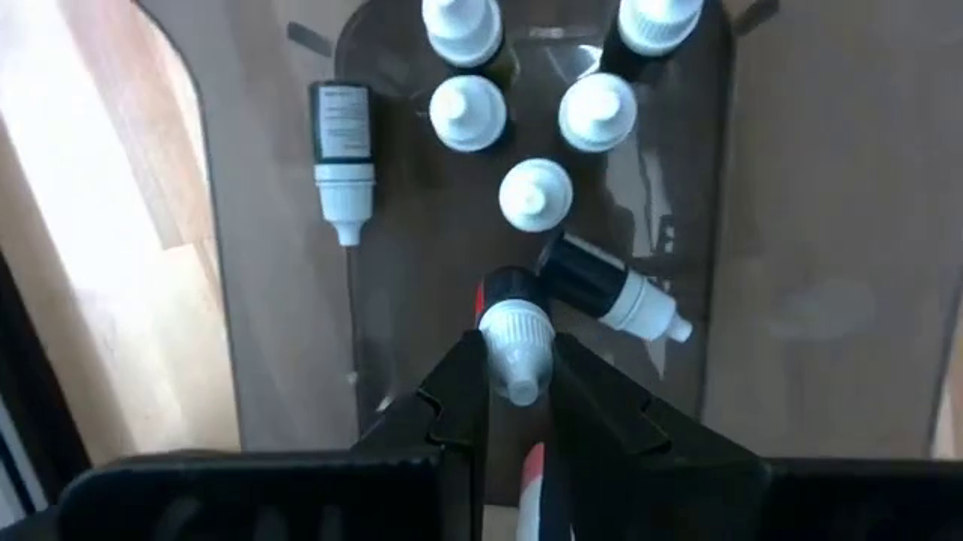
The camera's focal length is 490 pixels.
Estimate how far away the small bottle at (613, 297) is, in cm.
13.5
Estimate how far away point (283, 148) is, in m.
0.167
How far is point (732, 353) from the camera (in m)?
0.157
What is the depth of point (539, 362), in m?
0.098
